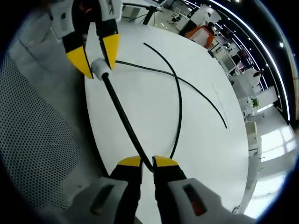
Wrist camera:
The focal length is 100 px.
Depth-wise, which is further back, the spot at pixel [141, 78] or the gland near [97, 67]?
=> spot at pixel [141, 78]
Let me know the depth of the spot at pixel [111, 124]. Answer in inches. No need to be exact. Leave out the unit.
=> 7
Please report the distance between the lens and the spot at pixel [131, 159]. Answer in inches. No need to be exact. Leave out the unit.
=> 4
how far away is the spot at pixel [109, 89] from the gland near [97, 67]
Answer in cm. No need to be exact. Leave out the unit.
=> 3
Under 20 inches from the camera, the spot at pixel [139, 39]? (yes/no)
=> yes
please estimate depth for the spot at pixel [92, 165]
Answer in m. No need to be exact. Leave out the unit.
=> 0.15
